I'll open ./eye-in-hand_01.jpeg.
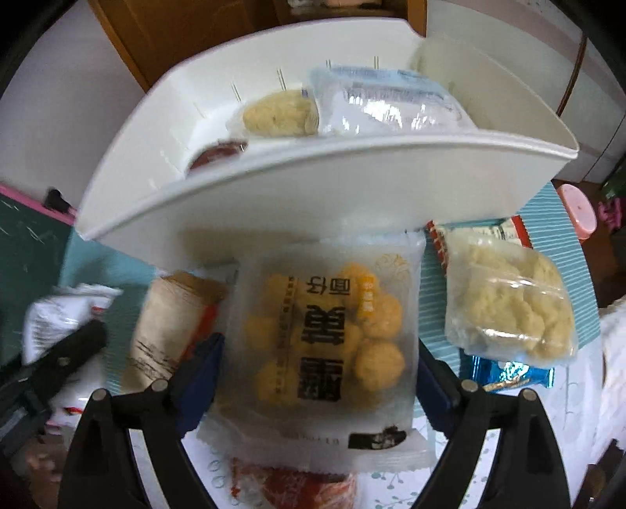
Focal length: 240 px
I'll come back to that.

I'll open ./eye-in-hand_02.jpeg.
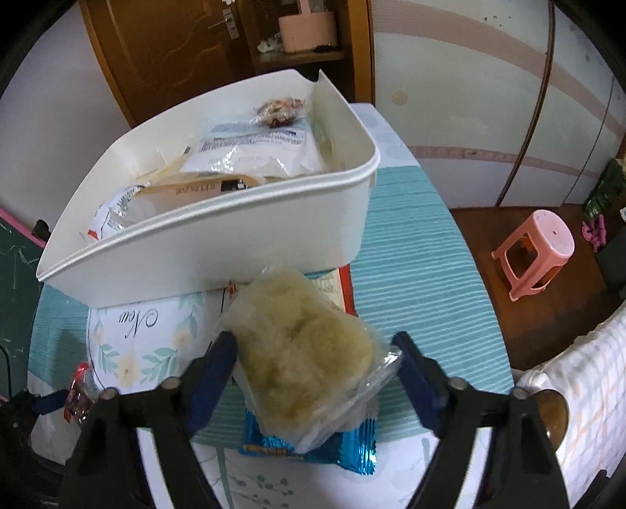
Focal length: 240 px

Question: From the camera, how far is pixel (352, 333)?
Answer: 0.08 meters

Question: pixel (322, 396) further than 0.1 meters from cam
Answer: No

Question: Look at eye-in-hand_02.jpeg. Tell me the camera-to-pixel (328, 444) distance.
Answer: 0.10 meters

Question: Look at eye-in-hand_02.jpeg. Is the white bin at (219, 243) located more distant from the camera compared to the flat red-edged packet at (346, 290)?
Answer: No

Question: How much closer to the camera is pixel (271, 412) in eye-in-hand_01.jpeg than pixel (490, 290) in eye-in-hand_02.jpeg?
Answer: 0.71 meters

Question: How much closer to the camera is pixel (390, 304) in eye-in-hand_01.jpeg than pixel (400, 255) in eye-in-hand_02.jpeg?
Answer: 0.07 meters

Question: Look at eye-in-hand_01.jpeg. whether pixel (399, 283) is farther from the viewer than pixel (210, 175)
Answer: Yes

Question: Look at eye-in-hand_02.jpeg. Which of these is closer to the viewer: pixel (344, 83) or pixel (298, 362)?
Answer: Pixel (298, 362)

